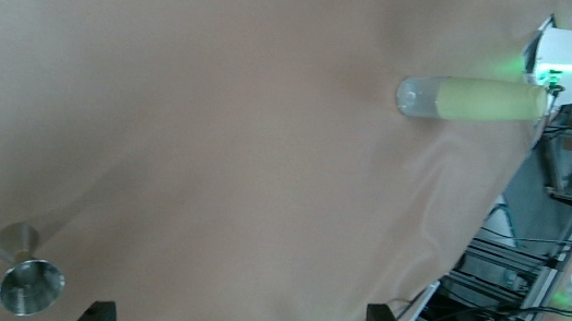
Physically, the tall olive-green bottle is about 24 cm in length.
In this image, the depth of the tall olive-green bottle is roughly 65 cm.
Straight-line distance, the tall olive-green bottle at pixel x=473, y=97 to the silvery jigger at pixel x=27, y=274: 63 cm.
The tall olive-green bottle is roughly 7 cm across.
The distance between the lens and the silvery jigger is 36 cm.
